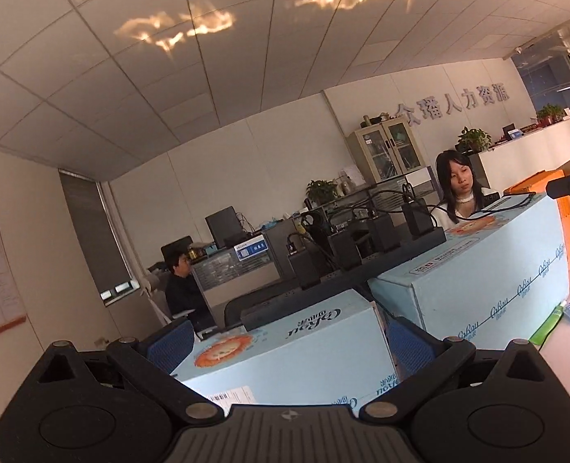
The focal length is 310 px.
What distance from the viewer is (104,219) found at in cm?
350.6

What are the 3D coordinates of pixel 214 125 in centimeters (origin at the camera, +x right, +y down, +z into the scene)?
(-92.5, -140.1, 379.5)

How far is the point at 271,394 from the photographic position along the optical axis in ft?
1.350

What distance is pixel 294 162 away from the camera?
4.002 m

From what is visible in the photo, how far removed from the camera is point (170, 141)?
3.629 m

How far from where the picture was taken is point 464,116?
402.4cm

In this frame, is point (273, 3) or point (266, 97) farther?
point (266, 97)

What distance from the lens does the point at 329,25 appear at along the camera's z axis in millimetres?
2292

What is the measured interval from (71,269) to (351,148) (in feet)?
11.846

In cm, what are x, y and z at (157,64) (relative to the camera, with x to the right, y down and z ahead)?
(-97.6, -129.8, 195.4)

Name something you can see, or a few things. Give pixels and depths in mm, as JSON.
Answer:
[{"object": "light blue boxes", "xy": [292, 344], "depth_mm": 408}]

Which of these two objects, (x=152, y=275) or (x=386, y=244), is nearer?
(x=386, y=244)

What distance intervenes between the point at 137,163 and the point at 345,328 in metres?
4.151

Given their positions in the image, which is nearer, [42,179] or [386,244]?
[386,244]

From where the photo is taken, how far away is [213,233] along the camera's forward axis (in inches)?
144.42

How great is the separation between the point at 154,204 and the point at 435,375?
4.276 metres

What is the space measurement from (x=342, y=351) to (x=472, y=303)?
245 millimetres

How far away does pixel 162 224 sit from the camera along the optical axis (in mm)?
3911
